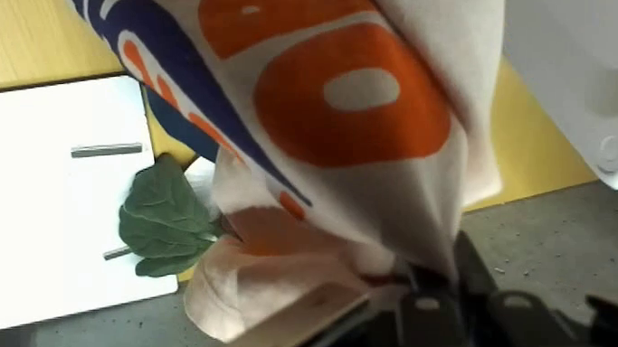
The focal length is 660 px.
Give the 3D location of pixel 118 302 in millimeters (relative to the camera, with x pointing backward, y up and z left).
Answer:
(-727, -142, 208)

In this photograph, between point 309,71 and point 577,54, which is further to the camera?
point 577,54

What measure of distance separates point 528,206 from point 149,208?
1.519 feet

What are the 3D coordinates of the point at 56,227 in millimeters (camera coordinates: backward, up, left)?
(-630, -51, 237)

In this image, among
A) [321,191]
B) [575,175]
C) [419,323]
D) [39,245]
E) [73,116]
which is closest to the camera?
[419,323]

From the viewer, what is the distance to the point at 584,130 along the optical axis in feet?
1.237

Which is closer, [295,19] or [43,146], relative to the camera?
[295,19]

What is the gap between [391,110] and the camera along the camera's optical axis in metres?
0.154

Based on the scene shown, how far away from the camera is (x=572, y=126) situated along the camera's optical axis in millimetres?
387

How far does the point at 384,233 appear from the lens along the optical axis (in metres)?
0.150

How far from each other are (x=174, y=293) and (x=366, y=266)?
62.0 cm

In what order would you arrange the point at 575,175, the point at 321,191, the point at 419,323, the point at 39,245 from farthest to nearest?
the point at 575,175 → the point at 39,245 → the point at 321,191 → the point at 419,323

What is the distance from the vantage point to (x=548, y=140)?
74.4 cm

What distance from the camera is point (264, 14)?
0.171m

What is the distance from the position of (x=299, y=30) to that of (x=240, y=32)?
0.016 metres

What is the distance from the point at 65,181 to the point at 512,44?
392mm

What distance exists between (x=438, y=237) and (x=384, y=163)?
0.021m

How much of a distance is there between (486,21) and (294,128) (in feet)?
0.181

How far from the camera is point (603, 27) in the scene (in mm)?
367

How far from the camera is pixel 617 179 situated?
0.349m

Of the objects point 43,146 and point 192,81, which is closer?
point 192,81

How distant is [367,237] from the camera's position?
0.152 metres

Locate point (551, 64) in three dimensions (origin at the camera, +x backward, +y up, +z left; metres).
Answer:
(-0.410, 0.067, -0.149)
